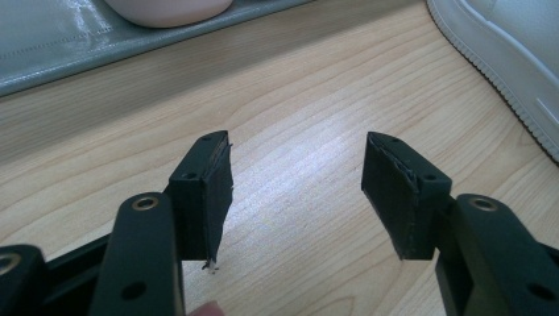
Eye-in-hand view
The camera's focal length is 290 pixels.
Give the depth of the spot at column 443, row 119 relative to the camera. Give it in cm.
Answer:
21.4 cm
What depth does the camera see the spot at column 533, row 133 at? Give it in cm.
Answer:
21.7 cm
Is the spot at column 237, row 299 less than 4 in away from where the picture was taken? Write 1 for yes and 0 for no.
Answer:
0
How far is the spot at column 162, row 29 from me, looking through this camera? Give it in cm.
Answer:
19.9 cm
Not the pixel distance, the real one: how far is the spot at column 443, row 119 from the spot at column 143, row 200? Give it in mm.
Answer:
215 mm
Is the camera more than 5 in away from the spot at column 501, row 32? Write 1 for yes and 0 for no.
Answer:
1
